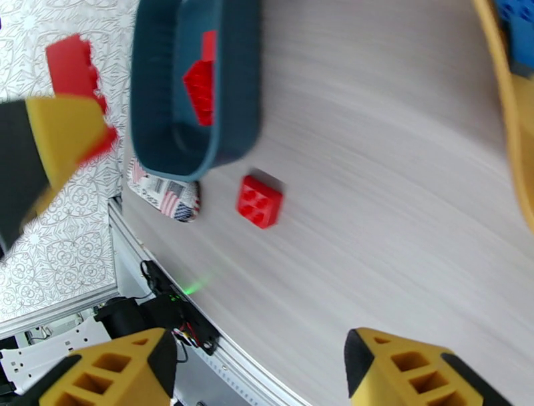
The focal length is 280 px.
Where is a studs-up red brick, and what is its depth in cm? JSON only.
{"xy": [258, 201], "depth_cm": 25.1}
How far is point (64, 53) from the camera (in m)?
0.087
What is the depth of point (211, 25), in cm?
26.4
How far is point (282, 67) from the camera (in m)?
0.224
